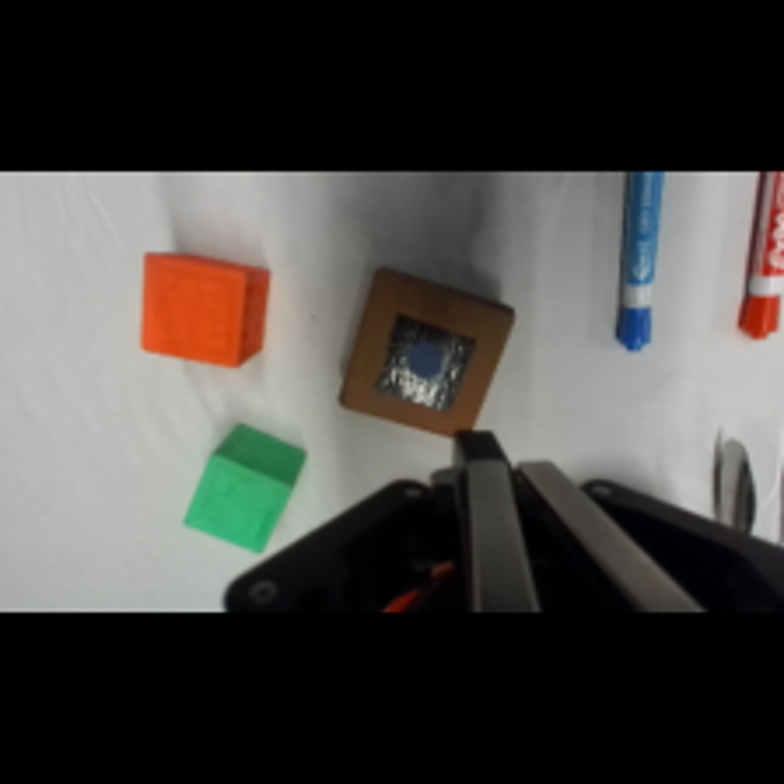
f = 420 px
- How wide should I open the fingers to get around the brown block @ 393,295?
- 8.8 cm.
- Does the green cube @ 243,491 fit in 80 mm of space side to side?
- Yes.
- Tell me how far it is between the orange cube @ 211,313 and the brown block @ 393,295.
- 10.6 cm.
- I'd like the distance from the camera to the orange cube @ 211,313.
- 24.3 cm.
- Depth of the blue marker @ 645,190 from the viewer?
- 26.0 cm.
